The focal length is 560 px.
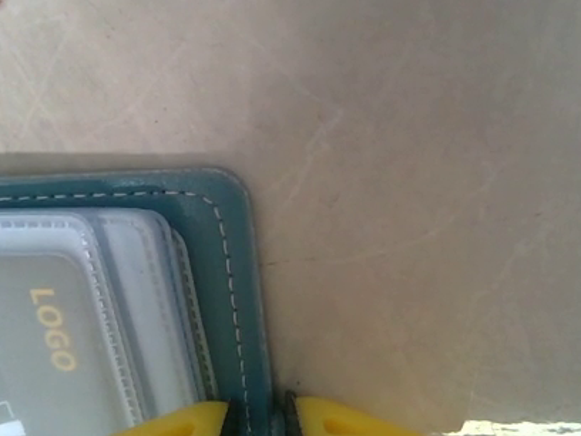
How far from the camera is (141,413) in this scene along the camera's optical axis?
9.1 centimetres

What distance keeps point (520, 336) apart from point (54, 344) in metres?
0.070

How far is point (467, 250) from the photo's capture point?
0.075 metres

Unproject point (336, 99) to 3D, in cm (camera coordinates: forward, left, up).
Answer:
(6.9, -0.6, 1.5)

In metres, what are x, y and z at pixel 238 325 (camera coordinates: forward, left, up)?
(0.085, 0.008, -0.016)

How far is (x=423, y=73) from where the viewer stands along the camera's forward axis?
66mm

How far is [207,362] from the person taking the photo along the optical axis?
0.088 metres

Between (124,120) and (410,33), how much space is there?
0.039 metres

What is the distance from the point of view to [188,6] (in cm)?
6.7

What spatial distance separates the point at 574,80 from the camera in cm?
6.3

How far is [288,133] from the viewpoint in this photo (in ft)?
0.236

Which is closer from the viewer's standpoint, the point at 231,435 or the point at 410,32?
the point at 410,32

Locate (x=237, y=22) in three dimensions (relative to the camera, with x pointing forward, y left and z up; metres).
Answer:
(0.067, 0.006, 0.024)

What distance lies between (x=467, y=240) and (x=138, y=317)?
0.048 meters

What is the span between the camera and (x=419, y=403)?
88mm

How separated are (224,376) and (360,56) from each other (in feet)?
0.175

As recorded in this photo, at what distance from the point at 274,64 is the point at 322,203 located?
0.063 ft

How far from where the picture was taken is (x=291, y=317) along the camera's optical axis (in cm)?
8.5
